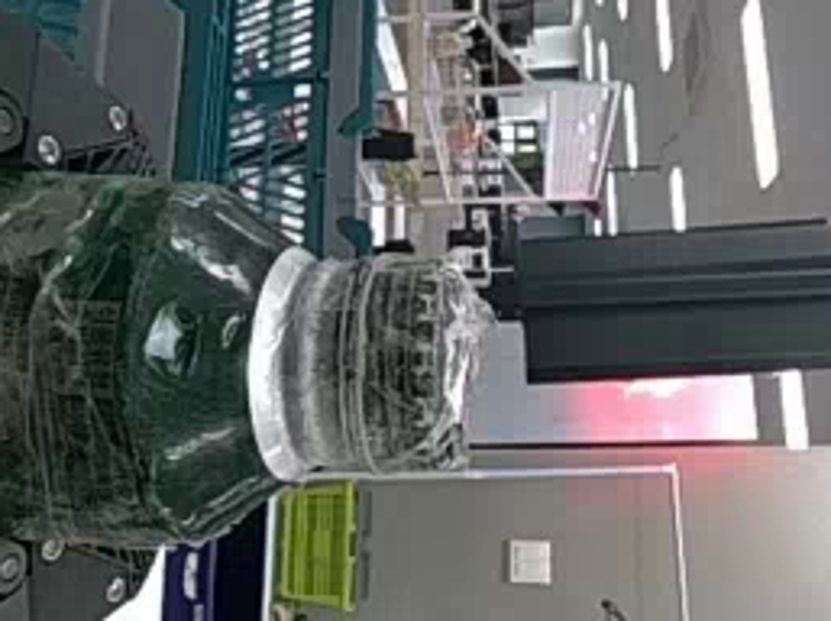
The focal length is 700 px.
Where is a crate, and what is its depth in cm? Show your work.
Pixel: (315, 509)
Opposite edges: (318, 486), (318, 603)
Size in pixels = 603 − 486 = 117 px
Actual size ≈ 30.8 cm
Distance from the camera = focal length × actual size / size in pixels = 700 × 30.8 / 117 = 184.3 cm
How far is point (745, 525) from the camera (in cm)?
206.3
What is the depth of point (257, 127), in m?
0.631
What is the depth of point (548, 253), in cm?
160.1
